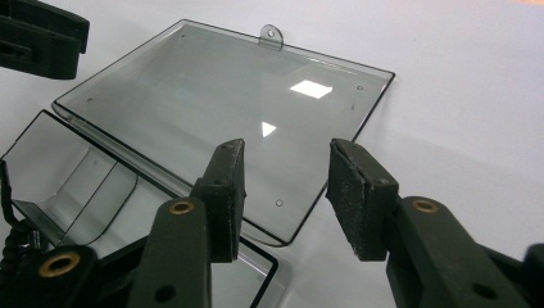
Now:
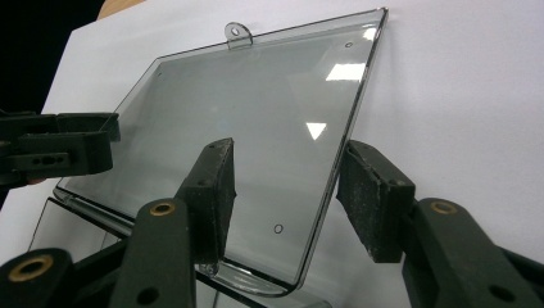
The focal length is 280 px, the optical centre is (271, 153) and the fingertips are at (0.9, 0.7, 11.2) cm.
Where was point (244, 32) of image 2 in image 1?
[278, 37]
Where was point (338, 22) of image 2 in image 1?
[356, 66]
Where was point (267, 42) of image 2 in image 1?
[294, 54]
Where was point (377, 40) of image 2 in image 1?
[383, 93]
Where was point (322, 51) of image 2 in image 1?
[338, 83]
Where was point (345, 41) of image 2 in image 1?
[358, 84]
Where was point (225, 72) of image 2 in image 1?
[249, 62]
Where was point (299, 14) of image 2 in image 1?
[327, 44]
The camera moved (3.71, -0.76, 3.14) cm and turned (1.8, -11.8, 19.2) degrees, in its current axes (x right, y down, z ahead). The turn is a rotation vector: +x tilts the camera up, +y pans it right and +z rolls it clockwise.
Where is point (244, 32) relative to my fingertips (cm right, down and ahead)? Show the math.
Same point in image 1: (278, 37)
Lens distortion: small
Without the rotation = (278, 37) rotated by (-1.8, 11.8, -19.2) degrees = (298, 40)
Disparity in x = 298 - 244 = 54 px
Pixels from centre = 298 - 271 = 27 px
Depth = (focal length * move right - pixels from centre * move ahead) / disparity = (280 * 3.71 - 27 * 3.14) / 54 = (1038.8 - 84.78) / 54 = 954.02 / 54 = 17.7 cm
Right of the camera = (x - centre x) * depth / focal length = (244 - 271) * 17.7 / 280 = -1.7 cm
Down from the camera = (y - centre y) * depth / focal length = (32 - 153) * 17.7 / 280 = -7.6 cm
Offset = (right, down, depth) - fingertips = (-1.7, -7.6, 17.7) - (0.9, 0.7, 11.2) = (-2.6, -8.3, 6.5) cm
Between the fingers? no
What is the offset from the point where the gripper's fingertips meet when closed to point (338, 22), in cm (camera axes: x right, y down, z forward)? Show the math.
Same point in image 1: (356, 66)
Lens distortion: small
Without the rotation = (356, 66) rotated by (-1.8, 11.8, -19.2) degrees = (386, 35)
Disparity in x = 386 - 338 = 48 px
Pixels from centre = 386 - 271 = 115 px
Depth = (focal length * move right - pixels from centre * move ahead) / disparity = (280 * 3.71 - 115 * 3.14) / 48 = (1038.8 - 361.1) / 48 = 677.7 / 48 = 14.1 cm
Right of the camera = (x - centre x) * depth / focal length = (338 - 271) * 14.1 / 280 = 3.4 cm
Down from the camera = (y - centre y) * depth / focal length = (22 - 153) * 14.1 / 280 = -6.6 cm
Offset = (right, down, depth) - fingertips = (3.4, -6.6, 14.1) - (0.9, 0.7, 11.2) = (2.5, -7.3, 2.9) cm
Between the fingers? no
